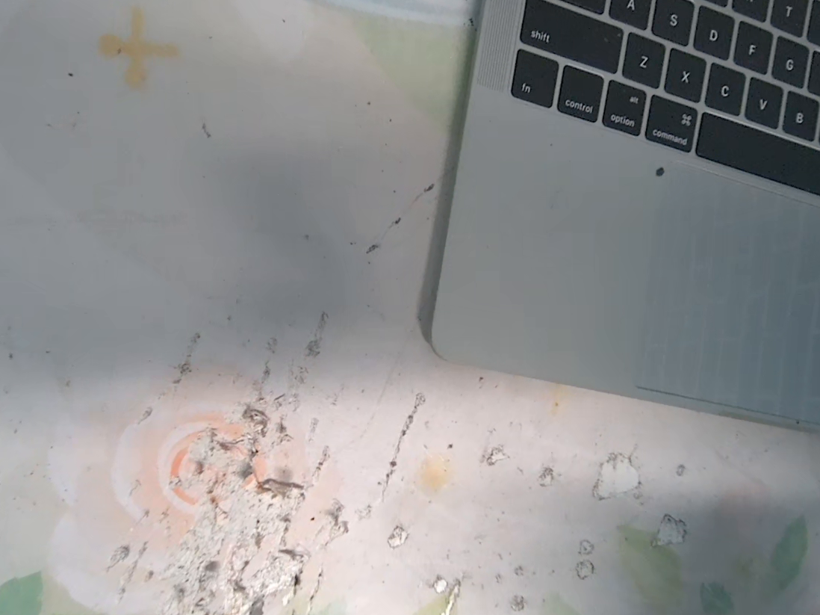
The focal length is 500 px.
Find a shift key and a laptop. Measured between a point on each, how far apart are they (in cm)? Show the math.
Shift key: pixel (570, 34), depth ~ 18.7 cm
Laptop: pixel (780, 84), depth ~ 20.6 cm
Difference in the image plane ~ 9.3 cm
Depth difference = 20.6 - 18.7 = 1.9 cm
Straight-line distance = sqrt(difference in the image plane**2 + depth difference**2) = sqrt(9.3**2 + 1.9**2) = 9.5 cm
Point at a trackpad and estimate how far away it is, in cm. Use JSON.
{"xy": [780, 287], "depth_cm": 21.1}
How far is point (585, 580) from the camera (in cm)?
20.5
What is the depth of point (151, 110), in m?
0.166
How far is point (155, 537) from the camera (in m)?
0.171
